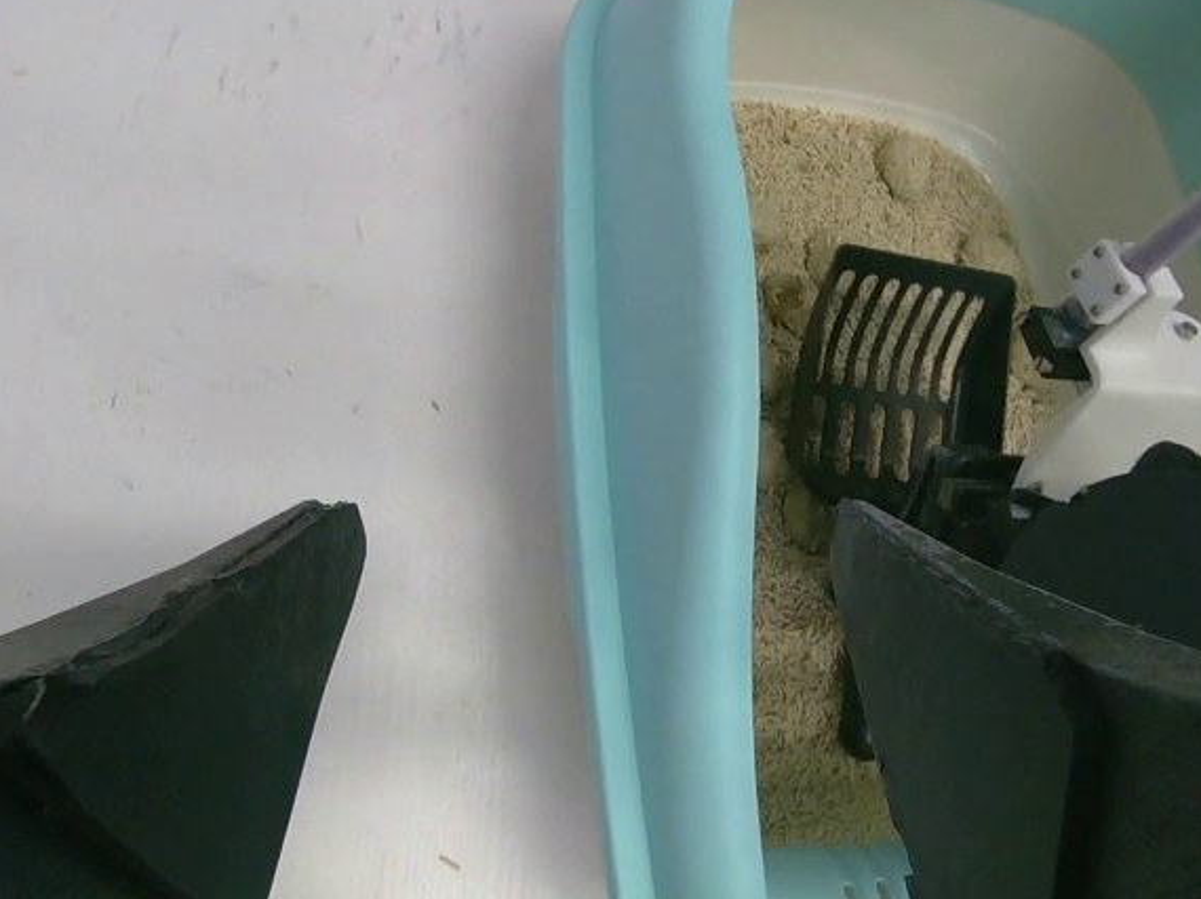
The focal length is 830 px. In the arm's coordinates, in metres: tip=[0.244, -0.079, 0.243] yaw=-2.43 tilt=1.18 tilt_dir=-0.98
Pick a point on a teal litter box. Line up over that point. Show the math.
Teal litter box: pixel (1075, 47)
Spot straight below the gripper: (438, 598)
Gap right in the picture ≈ 0.284 m
Gap up in the picture ≈ 0.269 m
Picture right, in the arm's axes = (cos(yaw), sin(yaw)) = (cos(-2.43), sin(-2.43)) = (-0.757, -0.653)
Picture up, in the arm's axes = (-sin(yaw), cos(yaw)) = (0.653, -0.757)
Move = gap right × picture right + gap up × picture up = 0.284 × (-0.757, -0.653) + 0.269 × (0.653, -0.757) = (-0.039, -0.389) m
New position = tip + move = (0.244, -0.079) + (-0.039, -0.389) = (0.205, -0.468) m
Distance to move = √((-0.039)² + (-0.389)²) = 0.391 m
Lined up already (within 0.02 m)? 0.391 ≥ 0.02, so no
